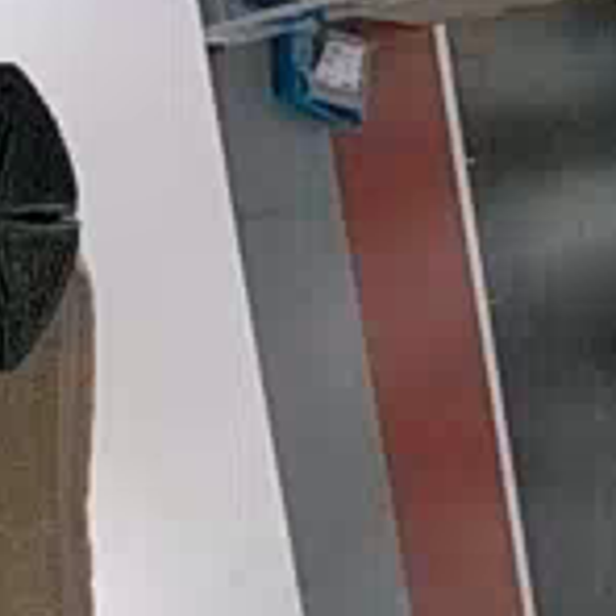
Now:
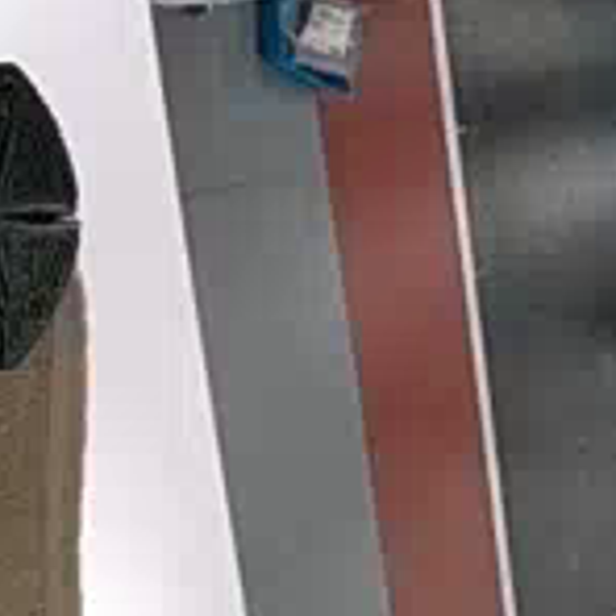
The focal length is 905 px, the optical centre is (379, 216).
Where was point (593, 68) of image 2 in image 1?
[596, 100]
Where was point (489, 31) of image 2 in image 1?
[493, 64]
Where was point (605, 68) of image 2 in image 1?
[609, 100]
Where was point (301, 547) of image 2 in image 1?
[326, 568]
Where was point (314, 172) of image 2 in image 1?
[329, 203]
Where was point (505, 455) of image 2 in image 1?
[523, 482]
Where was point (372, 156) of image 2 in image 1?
[384, 187]
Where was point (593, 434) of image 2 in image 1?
[610, 463]
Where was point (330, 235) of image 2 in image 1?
[346, 263]
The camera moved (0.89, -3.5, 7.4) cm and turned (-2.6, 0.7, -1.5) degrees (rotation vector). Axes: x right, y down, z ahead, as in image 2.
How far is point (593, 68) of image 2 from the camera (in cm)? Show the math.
Same point in image 1: (596, 100)
Lens distortion: small
Without the rotation = (596, 100) rotated by (2.6, -0.7, 1.5) degrees = (589, 64)
Disparity in x = 589 - 593 = -4 px, too small to triangulate
Depth by eye ≈ 521.0 cm
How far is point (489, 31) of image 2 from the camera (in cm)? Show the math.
Same point in image 1: (493, 64)
Lens distortion: small
Without the rotation = (493, 64) rotated by (2.6, -0.7, 1.5) degrees = (487, 25)
Disparity in y = 25 - 31 = -6 px, too small to triangulate
Depth by eye ≈ 356.1 cm
